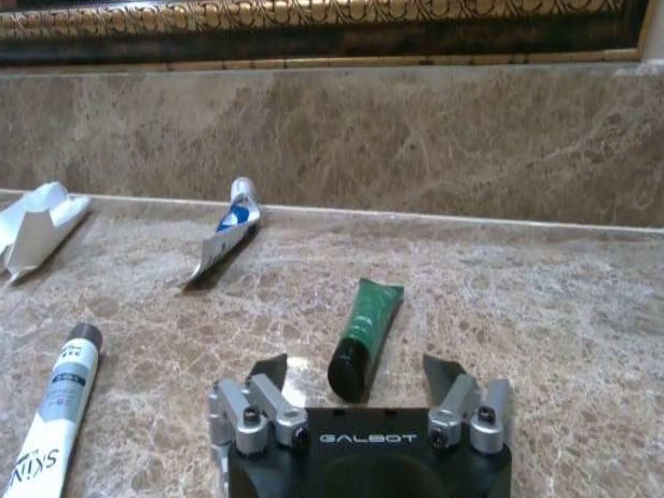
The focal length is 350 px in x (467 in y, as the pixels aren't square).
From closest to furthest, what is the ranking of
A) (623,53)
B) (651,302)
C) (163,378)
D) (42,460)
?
(42,460) < (163,378) < (651,302) < (623,53)

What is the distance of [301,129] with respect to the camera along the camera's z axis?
40.7 centimetres

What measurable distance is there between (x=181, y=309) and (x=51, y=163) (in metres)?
0.368

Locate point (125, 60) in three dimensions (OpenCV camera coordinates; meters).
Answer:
(-0.251, -0.172, 0.432)

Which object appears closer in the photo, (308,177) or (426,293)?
(426,293)

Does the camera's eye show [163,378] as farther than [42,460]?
Yes

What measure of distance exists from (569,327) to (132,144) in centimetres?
50.8

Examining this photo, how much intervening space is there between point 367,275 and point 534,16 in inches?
9.21

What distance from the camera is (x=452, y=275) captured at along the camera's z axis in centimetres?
31.6

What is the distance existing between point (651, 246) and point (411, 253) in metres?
0.233

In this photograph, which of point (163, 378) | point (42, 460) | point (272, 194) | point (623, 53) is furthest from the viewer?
point (272, 194)

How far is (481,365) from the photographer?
0.233 metres

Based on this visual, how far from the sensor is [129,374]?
0.794ft

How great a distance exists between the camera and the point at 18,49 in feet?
1.485

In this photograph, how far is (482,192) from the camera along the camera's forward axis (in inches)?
15.08

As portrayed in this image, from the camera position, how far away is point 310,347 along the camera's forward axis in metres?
0.253

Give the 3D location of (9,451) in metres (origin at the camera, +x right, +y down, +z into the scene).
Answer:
(-0.184, 0.086, 0.202)

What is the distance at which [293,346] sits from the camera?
0.255 m

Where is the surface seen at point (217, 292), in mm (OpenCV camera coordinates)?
(-101, 29, 311)

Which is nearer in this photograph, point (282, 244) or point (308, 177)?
point (282, 244)

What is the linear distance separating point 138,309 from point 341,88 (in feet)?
0.842

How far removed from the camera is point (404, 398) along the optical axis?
21.7 centimetres

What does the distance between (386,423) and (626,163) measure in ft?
1.194
